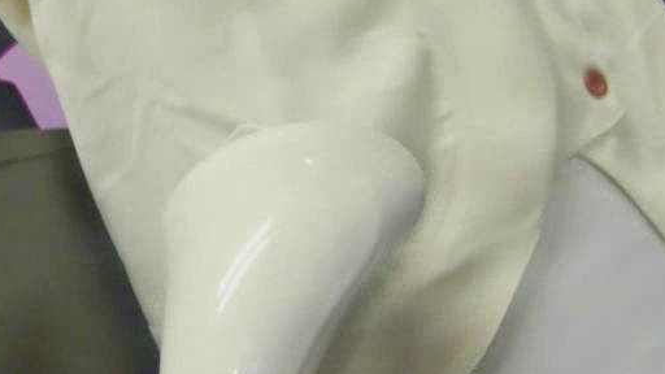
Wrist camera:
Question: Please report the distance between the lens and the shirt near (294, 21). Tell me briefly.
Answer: 16.4 cm or so.

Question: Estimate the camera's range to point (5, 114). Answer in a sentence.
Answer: The camera is 50.1 cm from point (5, 114).

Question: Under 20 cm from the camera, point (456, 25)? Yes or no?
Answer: Yes

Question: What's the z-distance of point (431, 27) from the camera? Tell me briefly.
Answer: About 16.7 cm from the camera.

